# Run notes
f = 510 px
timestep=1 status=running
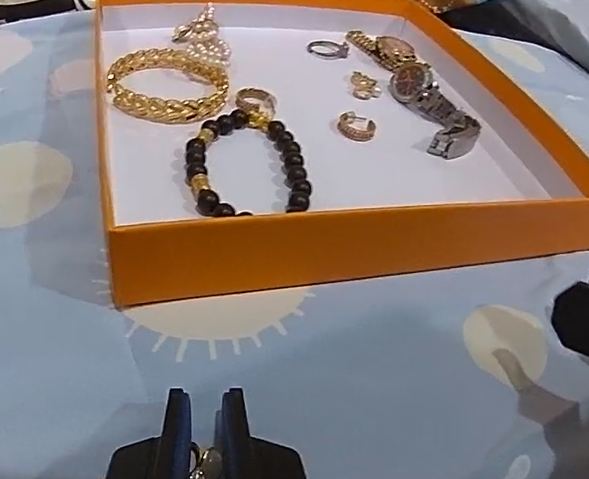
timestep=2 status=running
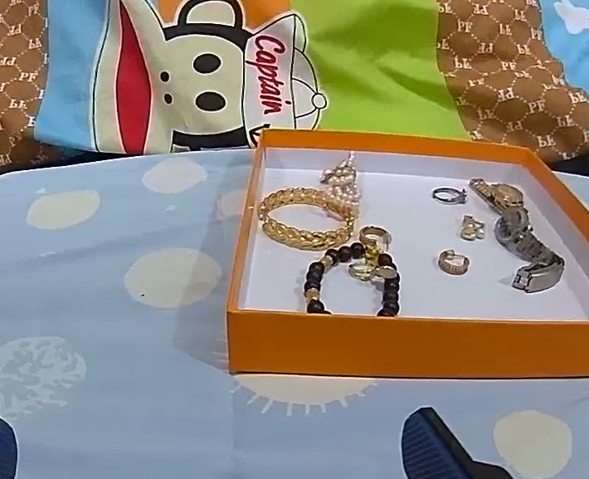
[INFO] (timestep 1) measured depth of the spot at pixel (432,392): 14.4 centimeters
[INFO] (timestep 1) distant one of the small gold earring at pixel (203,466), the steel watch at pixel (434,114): The steel watch
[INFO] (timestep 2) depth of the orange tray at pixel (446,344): 19.2 centimeters
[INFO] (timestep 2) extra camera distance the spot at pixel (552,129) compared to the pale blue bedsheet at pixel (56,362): 25.5 centimeters
